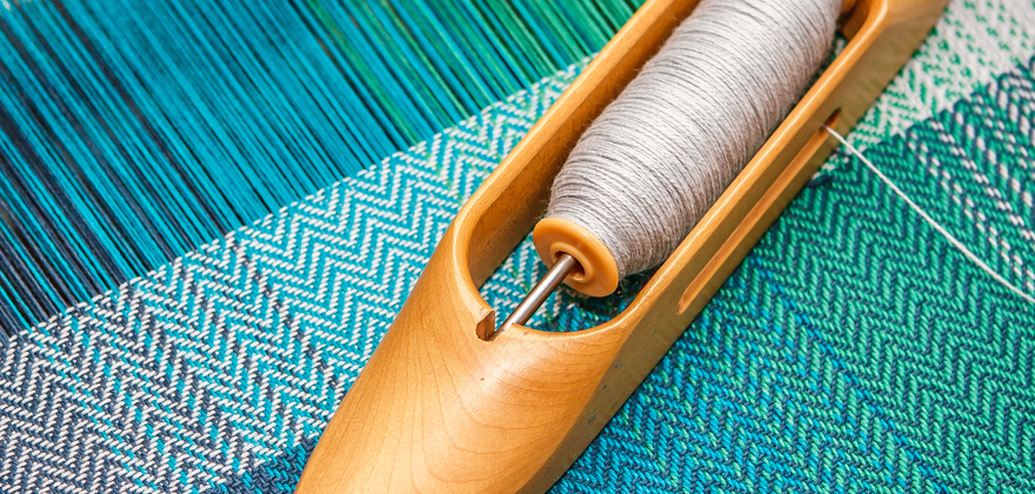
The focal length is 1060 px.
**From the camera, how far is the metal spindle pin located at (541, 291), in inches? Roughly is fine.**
The metal spindle pin located at (541, 291) appears at a camera distance of 9 in.

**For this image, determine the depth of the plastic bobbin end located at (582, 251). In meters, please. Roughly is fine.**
The distance between the lens and the plastic bobbin end located at (582, 251) is 0.23 m.

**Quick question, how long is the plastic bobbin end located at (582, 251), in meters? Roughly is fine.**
The object referred to as the plastic bobbin end located at (582, 251) is roughly 0.02 m long.

